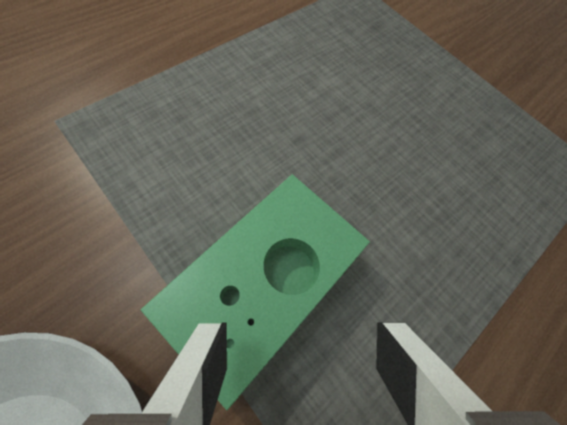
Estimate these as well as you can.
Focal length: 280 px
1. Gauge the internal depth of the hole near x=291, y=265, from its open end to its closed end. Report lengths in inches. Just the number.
0.8
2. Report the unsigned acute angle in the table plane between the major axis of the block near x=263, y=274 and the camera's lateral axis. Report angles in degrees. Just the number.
47
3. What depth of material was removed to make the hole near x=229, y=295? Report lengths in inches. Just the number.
0.6
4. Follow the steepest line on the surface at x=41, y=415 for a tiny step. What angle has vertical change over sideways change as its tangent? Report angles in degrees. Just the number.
0
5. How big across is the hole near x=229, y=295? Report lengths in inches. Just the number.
0.5
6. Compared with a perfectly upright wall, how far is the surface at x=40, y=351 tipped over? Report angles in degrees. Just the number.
53
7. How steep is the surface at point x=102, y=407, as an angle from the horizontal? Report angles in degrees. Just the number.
33
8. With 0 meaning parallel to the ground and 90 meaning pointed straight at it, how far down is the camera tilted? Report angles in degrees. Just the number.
67
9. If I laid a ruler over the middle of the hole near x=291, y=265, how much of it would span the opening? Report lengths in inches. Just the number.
1.4
